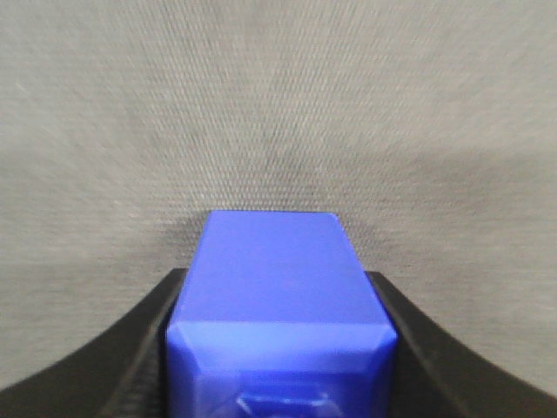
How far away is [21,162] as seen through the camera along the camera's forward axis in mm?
161

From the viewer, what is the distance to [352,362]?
81mm

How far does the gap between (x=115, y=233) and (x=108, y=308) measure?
32mm

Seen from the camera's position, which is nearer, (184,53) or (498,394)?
(498,394)

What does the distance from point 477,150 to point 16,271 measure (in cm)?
18.6

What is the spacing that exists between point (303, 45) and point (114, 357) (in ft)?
0.41

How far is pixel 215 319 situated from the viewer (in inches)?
3.27

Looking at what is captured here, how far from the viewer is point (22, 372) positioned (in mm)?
179

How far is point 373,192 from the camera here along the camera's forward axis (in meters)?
0.17

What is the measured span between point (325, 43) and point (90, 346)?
126 mm

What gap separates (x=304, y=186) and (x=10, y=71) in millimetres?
114

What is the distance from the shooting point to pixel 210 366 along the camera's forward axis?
80mm

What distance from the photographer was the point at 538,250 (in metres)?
0.18

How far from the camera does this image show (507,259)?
0.592ft

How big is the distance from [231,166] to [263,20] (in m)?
0.06

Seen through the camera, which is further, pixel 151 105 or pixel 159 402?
pixel 151 105

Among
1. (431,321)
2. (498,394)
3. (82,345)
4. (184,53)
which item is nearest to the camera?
(498,394)

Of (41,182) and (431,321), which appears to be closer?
(431,321)

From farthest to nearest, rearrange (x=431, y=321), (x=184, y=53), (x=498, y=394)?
1. (x=184, y=53)
2. (x=431, y=321)
3. (x=498, y=394)

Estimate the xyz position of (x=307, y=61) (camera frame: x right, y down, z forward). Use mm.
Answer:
(11, -49, 160)

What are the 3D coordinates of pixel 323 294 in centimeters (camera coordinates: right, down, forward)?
(1.0, 2.2, 9.5)

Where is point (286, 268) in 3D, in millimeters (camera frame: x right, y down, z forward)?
(2, 18, 108)

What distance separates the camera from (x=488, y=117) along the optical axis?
0.17m
